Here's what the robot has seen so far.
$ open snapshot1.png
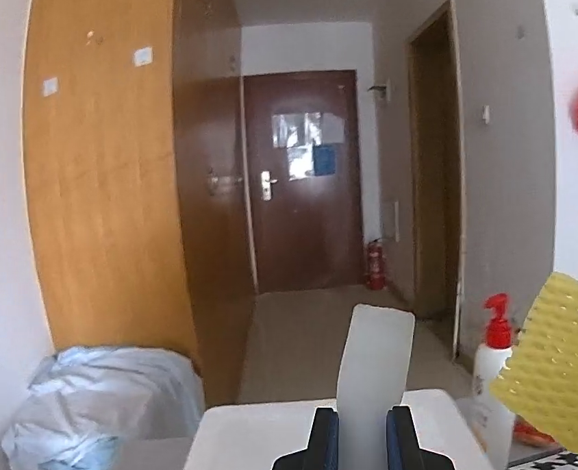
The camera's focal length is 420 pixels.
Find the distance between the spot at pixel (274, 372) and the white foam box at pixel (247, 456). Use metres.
2.16 m

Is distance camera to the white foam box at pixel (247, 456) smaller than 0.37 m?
Yes

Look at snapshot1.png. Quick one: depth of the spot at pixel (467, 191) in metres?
2.00 m

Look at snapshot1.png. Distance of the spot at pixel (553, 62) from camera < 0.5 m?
No

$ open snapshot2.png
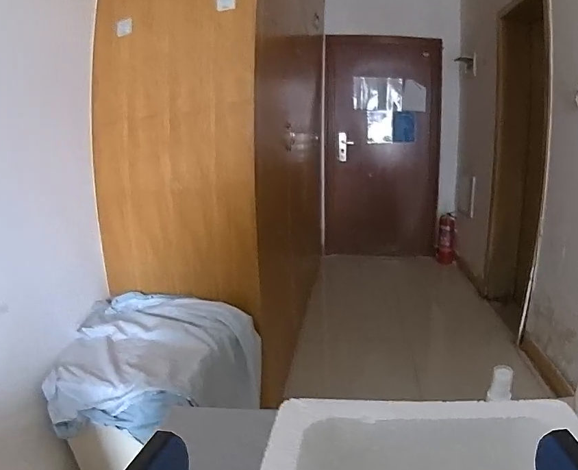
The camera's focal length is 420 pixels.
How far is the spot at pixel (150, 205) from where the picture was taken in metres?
1.38 m

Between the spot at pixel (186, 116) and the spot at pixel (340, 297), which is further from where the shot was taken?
The spot at pixel (340, 297)

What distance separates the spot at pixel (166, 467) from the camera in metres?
0.09 m

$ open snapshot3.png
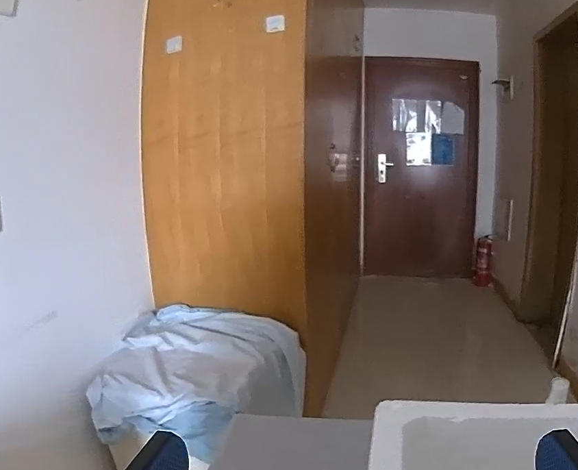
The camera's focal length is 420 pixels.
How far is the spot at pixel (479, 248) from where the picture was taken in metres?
3.45 m

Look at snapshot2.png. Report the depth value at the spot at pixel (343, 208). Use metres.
3.80 m

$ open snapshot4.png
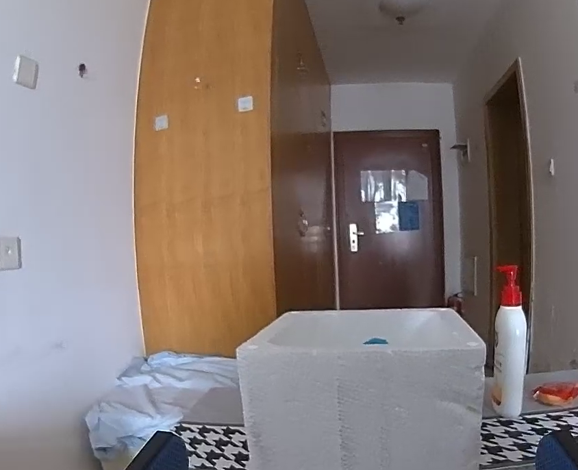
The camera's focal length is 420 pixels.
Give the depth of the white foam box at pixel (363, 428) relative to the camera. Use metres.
0.27 m

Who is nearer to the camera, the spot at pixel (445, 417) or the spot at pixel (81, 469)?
The spot at pixel (445, 417)

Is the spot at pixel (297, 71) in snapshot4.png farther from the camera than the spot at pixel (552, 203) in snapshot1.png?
Yes

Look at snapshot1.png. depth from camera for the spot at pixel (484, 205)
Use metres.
1.82 m

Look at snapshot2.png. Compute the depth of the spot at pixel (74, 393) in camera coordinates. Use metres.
0.98 m

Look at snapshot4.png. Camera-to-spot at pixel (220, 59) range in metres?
1.62 m

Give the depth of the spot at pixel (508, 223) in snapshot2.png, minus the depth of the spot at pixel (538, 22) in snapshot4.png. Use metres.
0.83 m

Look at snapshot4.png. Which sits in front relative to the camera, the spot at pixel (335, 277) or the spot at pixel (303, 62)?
The spot at pixel (303, 62)

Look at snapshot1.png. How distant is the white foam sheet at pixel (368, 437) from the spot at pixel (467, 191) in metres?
2.10 m

